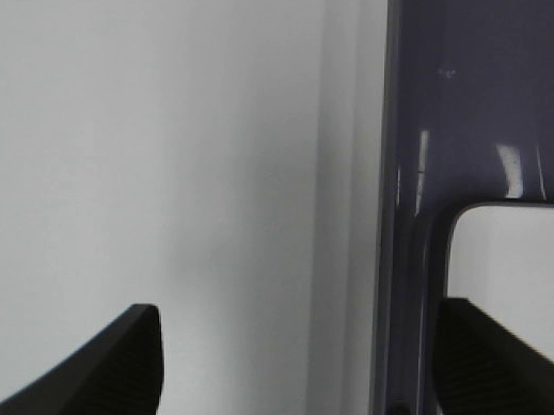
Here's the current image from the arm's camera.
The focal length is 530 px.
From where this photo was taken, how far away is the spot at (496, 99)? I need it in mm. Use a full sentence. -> The z-distance from the camera to the spot at (496, 99) is 273 mm.
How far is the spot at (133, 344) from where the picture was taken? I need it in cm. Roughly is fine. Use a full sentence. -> The z-distance from the camera to the spot at (133, 344) is 10 cm.
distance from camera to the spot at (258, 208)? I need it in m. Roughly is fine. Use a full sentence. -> The estimated depth of the spot at (258, 208) from the camera is 0.27 m.
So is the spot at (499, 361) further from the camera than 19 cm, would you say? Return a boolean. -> False
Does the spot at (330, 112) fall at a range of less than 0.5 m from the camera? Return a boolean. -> True
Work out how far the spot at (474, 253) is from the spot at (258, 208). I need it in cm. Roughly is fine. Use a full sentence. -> The 3D distance between the spot at (474, 253) and the spot at (258, 208) comes to 12 cm.
